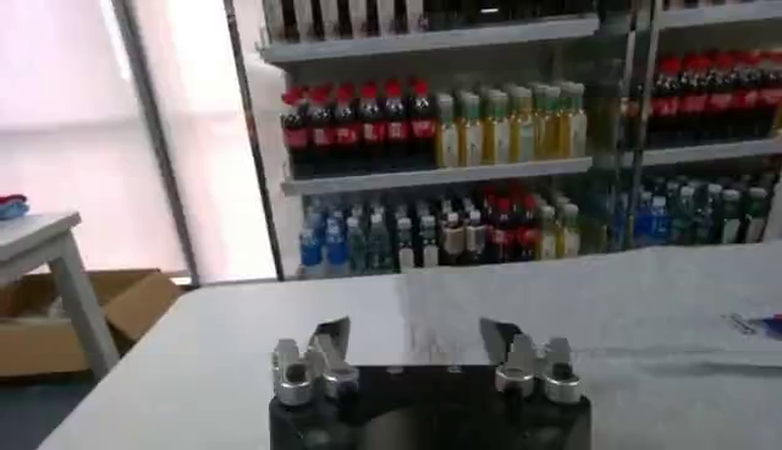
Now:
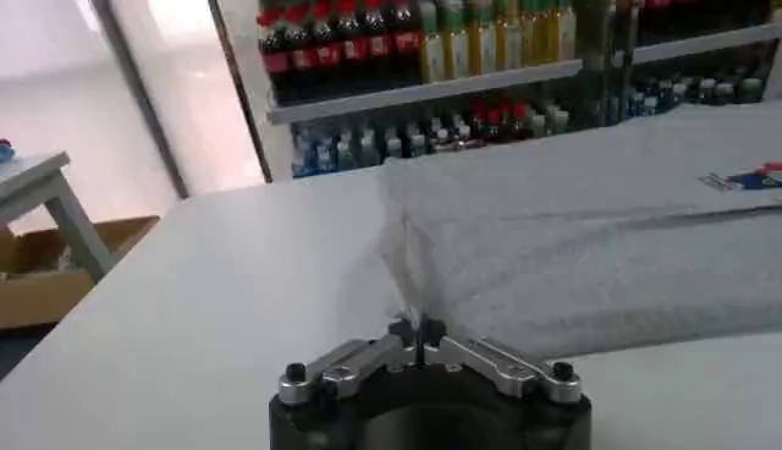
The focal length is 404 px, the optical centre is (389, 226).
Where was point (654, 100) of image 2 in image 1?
[662, 200]
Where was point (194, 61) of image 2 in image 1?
[217, 126]
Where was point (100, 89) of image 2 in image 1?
[123, 144]
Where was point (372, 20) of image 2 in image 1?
[391, 106]
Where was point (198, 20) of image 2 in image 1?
[225, 87]
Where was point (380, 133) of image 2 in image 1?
[391, 211]
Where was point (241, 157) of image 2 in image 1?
[249, 217]
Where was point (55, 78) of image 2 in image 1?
[83, 131]
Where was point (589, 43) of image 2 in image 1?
[600, 141]
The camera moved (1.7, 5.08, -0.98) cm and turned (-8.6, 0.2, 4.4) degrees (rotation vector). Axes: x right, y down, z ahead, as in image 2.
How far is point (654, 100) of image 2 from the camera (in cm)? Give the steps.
Same point in image 1: (662, 200)
Lens distortion: small
Corrected for the turn = (662, 200) rotated by (8.6, -0.2, -4.4) degrees = (662, 117)
Parallax in y = 117 − 100 = 17 px
Pixels from centre = 117 − 226 = -109 px
Depth = (focal length × move down − pixels from centre × move ahead) / parallax = (404 × 5.08 − (-109) × (-0.98)) / 17 = (2052.32 − 106.82) / 17 = 1945.5 / 17 = 114.4 cm
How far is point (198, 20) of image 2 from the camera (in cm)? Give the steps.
Same point in image 1: (225, 87)
Lens distortion: small
Corrected for the turn = (225, 87) rotated by (8.6, -0.2, -4.4) degrees = (199, 29)
Parallax in y = 29 − 20 = 9 px, too small to triangulate
Estimated depth ≈ 155.6 cm
